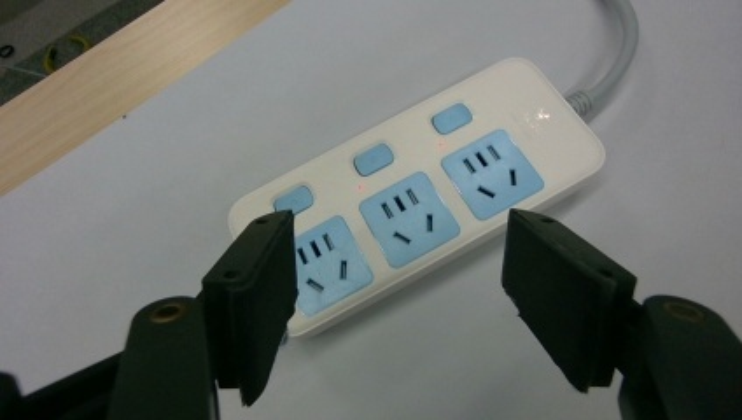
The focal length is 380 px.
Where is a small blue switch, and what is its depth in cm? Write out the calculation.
Position in the image: (452, 118)
Endpoints: (436, 127), (468, 109)
Apparent span = √((468 − 436)² + (127 − 109)²) = 37 px
True span ≈ 1.8 cm
Distance = focal length × true span ÷ apparent span = 380 × 1.8 ÷ 37 = 18.5 cm
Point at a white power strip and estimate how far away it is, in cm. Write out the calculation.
Position in the image: (403, 196)
Endpoints: (381, 124), (453, 257)
Apparent span = √((453 − 381)² + (257 − 124)²) = 151 px
True span ≈ 7.1 cm
Distance = focal length × true span ÷ apparent span = 380 × 7.1 ÷ 151 = 17.9 cm
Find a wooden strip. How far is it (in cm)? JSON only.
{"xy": [58, 114], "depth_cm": 27.9}
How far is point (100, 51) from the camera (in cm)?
29.6
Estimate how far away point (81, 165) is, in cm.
23.4
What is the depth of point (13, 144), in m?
0.28
